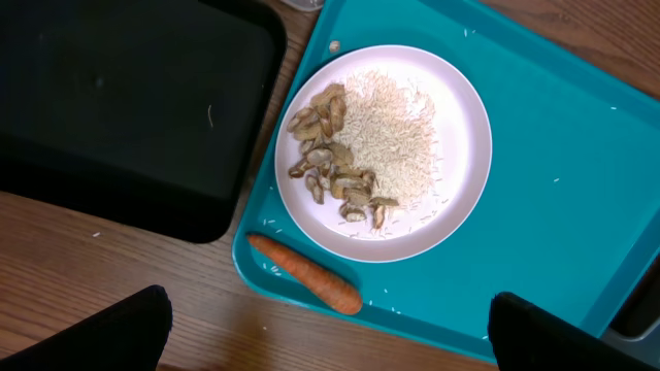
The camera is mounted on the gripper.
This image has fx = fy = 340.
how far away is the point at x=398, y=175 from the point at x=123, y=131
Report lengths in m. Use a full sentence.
The distance of the point at x=123, y=131 from the point at x=398, y=175 is about 0.234 meters.
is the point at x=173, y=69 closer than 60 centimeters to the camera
Yes
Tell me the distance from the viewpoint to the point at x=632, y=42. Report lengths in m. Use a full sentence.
The range from the camera to the point at x=632, y=42 is 0.300 meters.
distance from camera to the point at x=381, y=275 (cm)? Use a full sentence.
Looking through the camera, the point at x=381, y=275 is about 33.7 centimeters away.
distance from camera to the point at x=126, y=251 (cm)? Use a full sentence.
The point at x=126, y=251 is at a depth of 30.3 centimeters.
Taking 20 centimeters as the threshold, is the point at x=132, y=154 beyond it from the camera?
Yes
